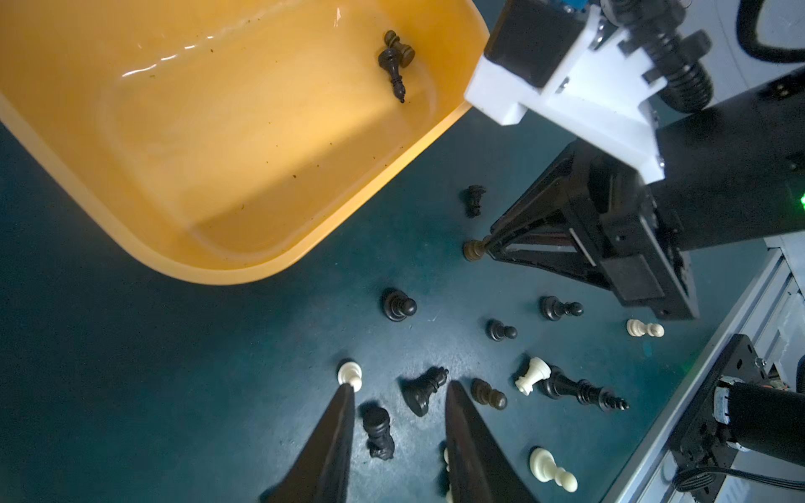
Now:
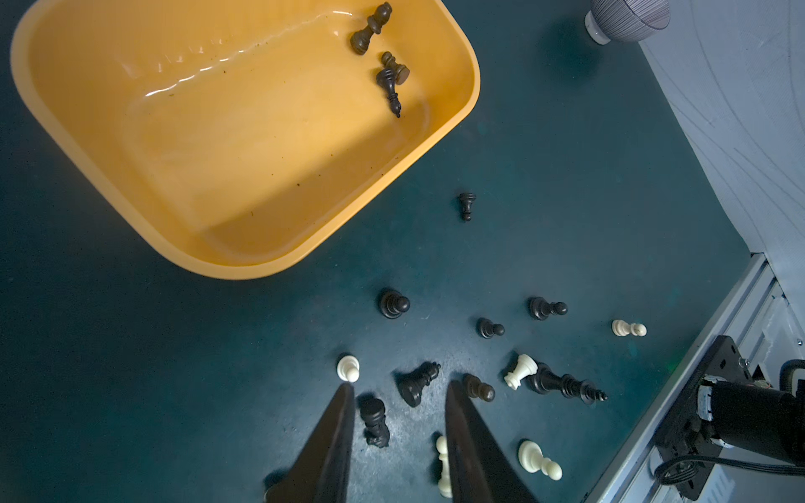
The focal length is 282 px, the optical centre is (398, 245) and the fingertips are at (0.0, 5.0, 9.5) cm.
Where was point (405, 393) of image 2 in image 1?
[411, 401]
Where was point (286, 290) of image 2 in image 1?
[282, 291]
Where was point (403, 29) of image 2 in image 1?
[407, 5]
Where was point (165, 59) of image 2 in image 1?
[145, 35]
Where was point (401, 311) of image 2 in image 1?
[407, 314]
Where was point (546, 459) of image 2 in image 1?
[560, 468]
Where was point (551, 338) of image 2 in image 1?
[564, 339]
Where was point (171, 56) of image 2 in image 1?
[152, 32]
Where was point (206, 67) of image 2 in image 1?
[191, 44]
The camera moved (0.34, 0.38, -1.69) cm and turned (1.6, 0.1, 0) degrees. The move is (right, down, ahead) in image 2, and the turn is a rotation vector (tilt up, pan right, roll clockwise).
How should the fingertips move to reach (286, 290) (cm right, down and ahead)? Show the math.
In image 1: (282, 291)
Lens distortion: small
Corrected for the turn = (282, 291) rotated by (-1.6, -0.1, 0) degrees = (281, 299)
Disparity in y = 299 - 290 = 9 px, too small to triangulate
Estimated depth ~ 19.9 cm
Right of the camera ~ -7.9 cm
Down from the camera ~ 3.0 cm
Offset = (right, down, depth) - fingertips = (-7.9, 3.0, 19.9) - (0.0, 5.0, 9.5) = (-7.9, -2.0, 10.4) cm
Between the fingers? no
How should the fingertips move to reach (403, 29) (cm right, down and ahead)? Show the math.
In image 1: (407, 5)
Lens distortion: small
Corrected for the turn = (407, 5) rotated by (-1.6, -0.1, 0) degrees = (406, 18)
Disparity in y = 18 - 29 = -11 px
Pixels from centre = 18 - 245 = -227 px
Depth = (focal length * move down - pixels from centre * move ahead) / disparity = (282 * 0.38 - (-227) * (-1.69)) / (-11) = (107.16 - 383.63) / (-11) = -276.47 / (-11) = 25.1 cm
Right of the camera ~ 0.4 cm
Down from the camera ~ -17.9 cm
Offset = (right, down, depth) - fingertips = (0.4, -17.9, 25.1) - (0.0, 5.0, 9.5) = (0.4, -22.9, 15.6) cm
Between the fingers? no
